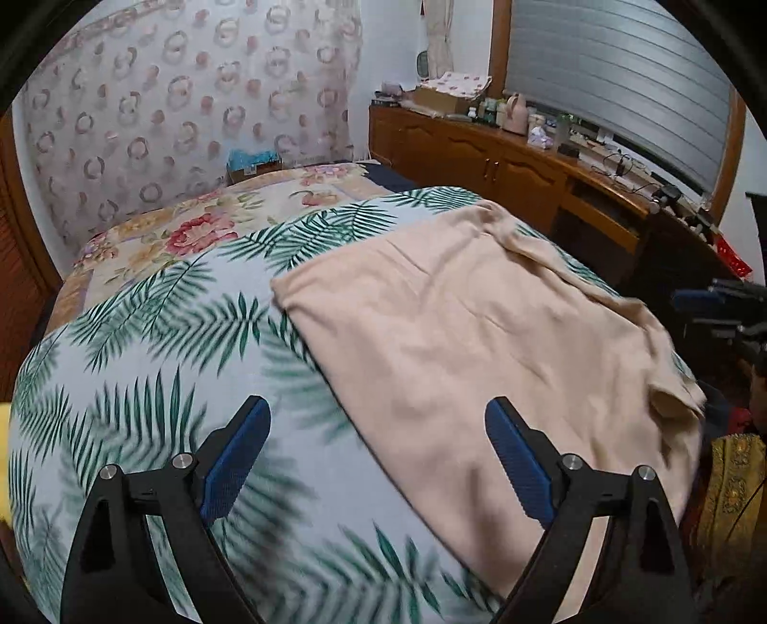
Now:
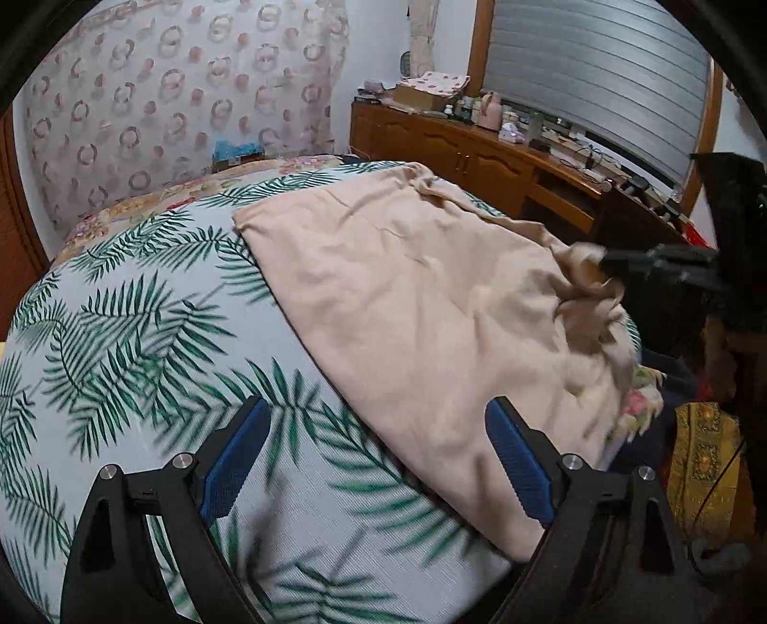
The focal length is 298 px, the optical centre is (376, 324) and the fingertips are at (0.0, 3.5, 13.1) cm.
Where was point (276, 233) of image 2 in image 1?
[338, 319]
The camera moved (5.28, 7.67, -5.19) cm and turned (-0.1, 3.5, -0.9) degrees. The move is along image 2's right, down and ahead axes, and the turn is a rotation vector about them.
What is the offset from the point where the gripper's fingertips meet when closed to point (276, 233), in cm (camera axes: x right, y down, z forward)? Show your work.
In image 1: (338, 319)
Lens distortion: too large to triangulate
Depth by eye ~ 24.9 cm
Right of the camera ~ -9.0 cm
Down from the camera ~ -8.2 cm
From the fingertips = (right, down, depth) - fingertips = (-9.0, -8.2, 24.9) - (0.0, 3.5, 13.1) = (-9.0, -11.7, 11.8) cm
If I closed now, would that point be between the fingertips? no
